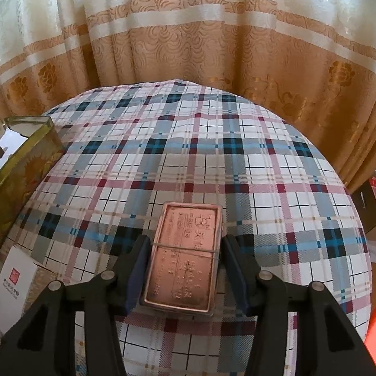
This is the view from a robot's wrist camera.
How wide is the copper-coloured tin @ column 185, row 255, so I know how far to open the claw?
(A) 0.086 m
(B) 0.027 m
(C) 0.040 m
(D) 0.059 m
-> C
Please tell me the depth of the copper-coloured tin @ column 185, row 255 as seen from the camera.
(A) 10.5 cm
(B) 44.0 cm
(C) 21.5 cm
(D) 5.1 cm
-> A
